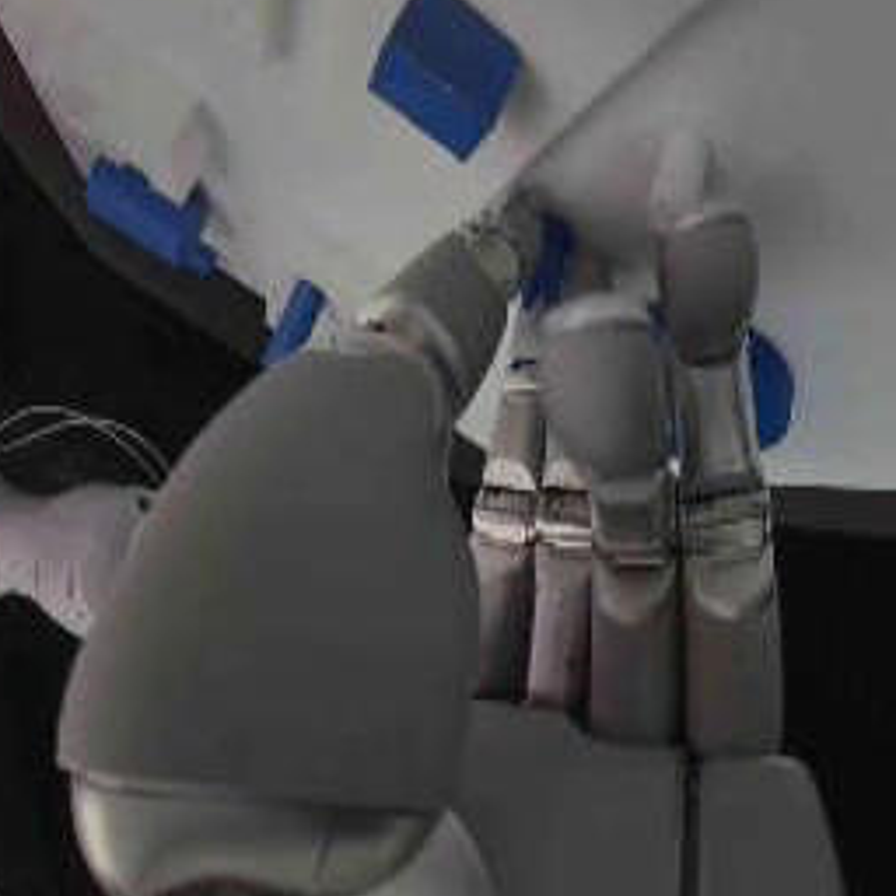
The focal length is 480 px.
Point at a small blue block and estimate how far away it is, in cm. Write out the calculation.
Pixel: (442, 68)
Endpoints: (394, 25), (497, 108)
Span in pixels = √((497 - 394)² + (108 - 25)²) = 132 px
True span ≈ 2.0 cm
Distance = focal length × true span / span in pixels = 480 × 2.0 / 132 = 7.3 cm
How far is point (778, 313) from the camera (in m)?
0.102
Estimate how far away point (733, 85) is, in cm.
6.6
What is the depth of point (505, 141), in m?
0.097
